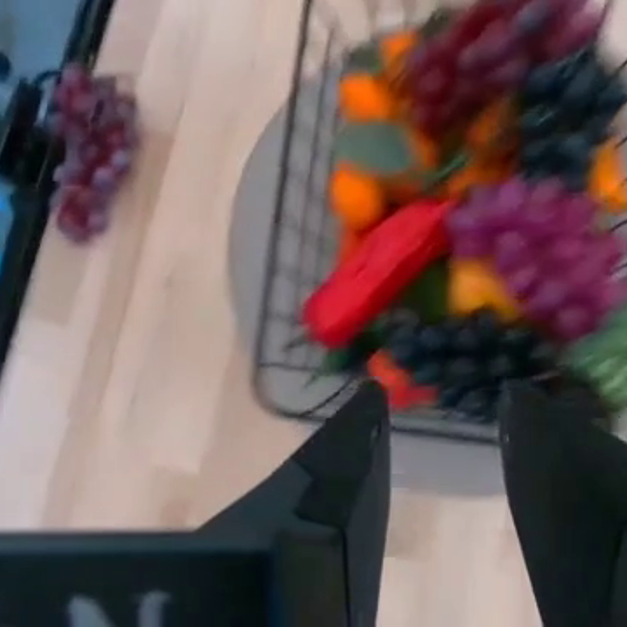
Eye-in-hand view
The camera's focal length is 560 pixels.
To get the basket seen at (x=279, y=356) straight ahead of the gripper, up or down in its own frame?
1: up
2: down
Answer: 2
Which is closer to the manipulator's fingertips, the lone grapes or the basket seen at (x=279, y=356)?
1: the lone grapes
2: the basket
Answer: 2
